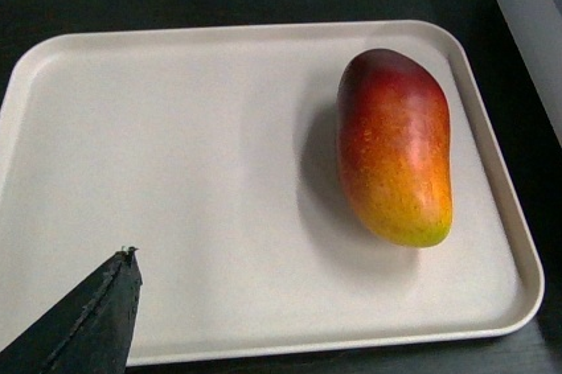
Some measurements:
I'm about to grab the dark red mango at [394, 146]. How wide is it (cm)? about 5.7 centimetres
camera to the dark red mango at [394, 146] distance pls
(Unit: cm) about 26.2 centimetres
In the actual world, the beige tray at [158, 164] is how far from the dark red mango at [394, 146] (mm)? about 145 millimetres
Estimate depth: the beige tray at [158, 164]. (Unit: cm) about 31.9 centimetres
